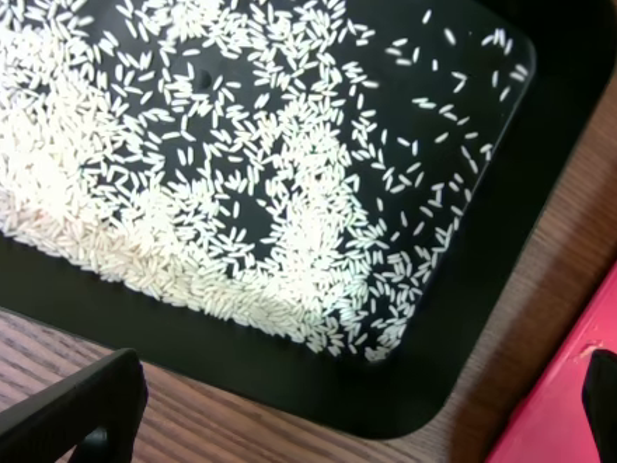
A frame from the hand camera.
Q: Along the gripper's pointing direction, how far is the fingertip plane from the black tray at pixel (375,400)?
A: ~6 cm
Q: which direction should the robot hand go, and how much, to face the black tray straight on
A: Right by 0 cm and down by 8 cm
